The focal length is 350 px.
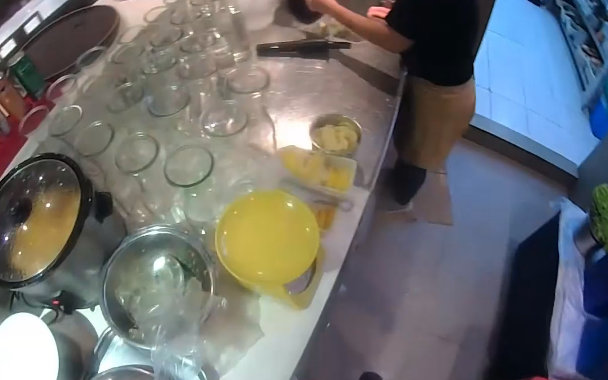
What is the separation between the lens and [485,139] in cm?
213.2

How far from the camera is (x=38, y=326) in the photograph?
0.497m

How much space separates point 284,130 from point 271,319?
0.490 m

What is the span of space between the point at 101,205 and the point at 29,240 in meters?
0.195

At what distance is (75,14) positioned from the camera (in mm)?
993

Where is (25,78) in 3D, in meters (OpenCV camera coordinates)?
(-0.637, -0.284, 0.603)

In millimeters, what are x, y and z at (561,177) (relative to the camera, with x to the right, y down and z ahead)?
(1886, -126, 2029)

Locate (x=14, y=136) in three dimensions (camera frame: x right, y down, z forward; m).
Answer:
(-0.700, -0.149, 0.639)

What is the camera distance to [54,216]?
2.011 feet

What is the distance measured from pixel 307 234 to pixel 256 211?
0.091m

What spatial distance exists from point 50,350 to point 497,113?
2474mm

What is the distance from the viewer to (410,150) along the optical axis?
4.287 feet

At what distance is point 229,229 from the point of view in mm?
552

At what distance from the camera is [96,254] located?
0.593 meters

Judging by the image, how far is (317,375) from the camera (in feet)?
4.481

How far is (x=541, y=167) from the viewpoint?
6.769 feet
